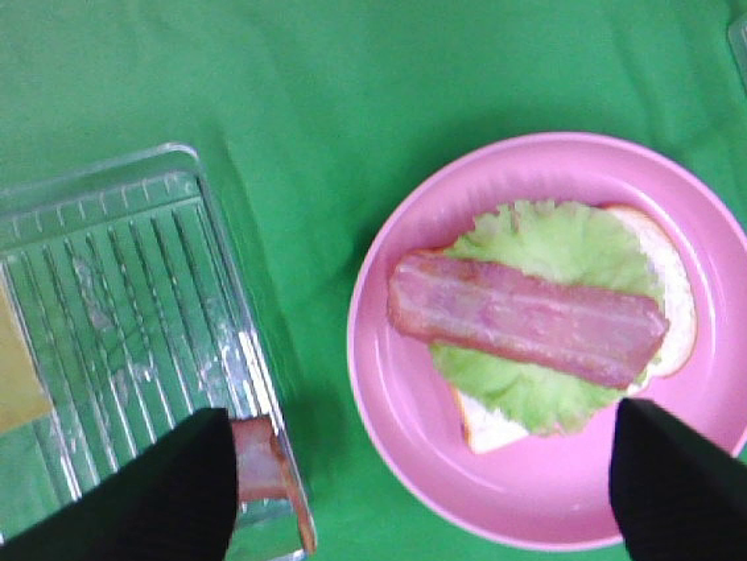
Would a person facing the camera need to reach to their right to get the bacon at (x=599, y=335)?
no
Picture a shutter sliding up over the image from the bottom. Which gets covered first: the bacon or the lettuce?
the bacon
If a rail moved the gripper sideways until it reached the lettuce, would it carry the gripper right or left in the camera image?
right
